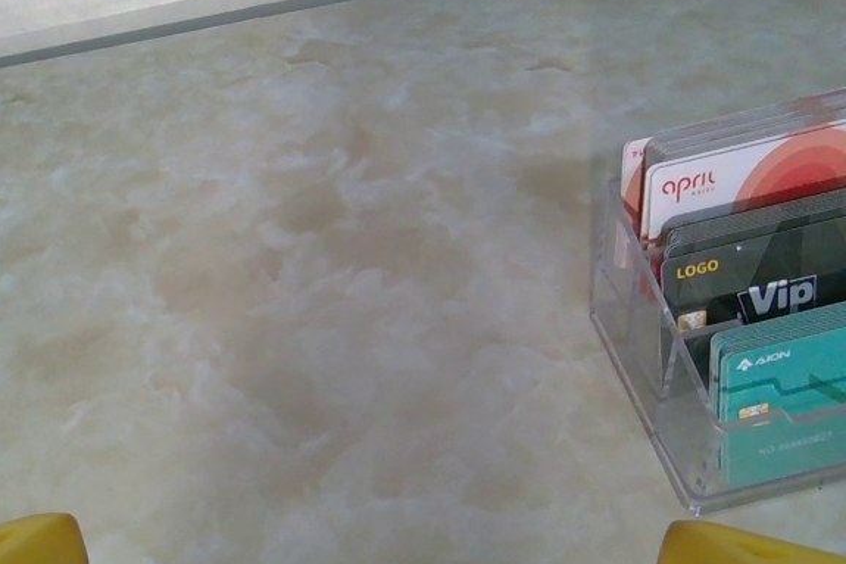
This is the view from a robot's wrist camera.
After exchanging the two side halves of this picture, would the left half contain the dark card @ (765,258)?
Yes
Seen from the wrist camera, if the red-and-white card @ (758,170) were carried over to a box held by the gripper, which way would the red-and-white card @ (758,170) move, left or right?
Left
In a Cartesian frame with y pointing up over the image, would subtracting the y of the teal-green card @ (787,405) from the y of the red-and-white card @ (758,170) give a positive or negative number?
Positive
